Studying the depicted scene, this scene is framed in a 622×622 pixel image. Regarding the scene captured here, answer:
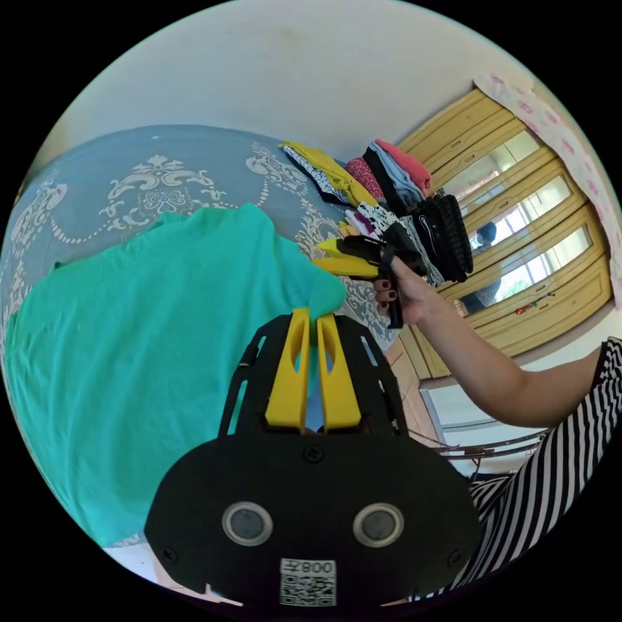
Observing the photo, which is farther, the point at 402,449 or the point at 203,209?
the point at 203,209

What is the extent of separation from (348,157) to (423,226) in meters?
0.874

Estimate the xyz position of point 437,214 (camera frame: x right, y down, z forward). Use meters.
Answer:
(0.694, -0.565, 0.790)

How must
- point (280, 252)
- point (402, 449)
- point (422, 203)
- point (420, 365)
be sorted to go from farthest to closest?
1. point (420, 365)
2. point (422, 203)
3. point (280, 252)
4. point (402, 449)

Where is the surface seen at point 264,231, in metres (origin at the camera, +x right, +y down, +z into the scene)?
(-0.114, -0.193, 0.386)

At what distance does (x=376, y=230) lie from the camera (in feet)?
2.032

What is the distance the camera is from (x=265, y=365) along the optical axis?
82 mm

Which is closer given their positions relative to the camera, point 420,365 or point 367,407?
point 367,407

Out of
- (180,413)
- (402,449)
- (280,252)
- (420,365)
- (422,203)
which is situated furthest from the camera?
(420,365)

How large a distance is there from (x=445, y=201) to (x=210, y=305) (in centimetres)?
118.4

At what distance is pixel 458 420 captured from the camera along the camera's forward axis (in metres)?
1.612

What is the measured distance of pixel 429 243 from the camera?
2.859 ft

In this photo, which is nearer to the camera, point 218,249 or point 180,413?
point 180,413

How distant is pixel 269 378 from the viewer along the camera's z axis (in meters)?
0.076

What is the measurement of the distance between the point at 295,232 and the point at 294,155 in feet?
1.838

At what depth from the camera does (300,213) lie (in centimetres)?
55.4

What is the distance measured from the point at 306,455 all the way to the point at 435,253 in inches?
45.39

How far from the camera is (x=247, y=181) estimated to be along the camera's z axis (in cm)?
47.6

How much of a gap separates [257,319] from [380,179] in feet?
3.978

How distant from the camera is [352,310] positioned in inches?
19.63

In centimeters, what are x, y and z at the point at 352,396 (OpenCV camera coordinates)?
(1.6, 3.4, 6.9)

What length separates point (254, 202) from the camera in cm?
45.6

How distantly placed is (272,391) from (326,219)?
2.244ft
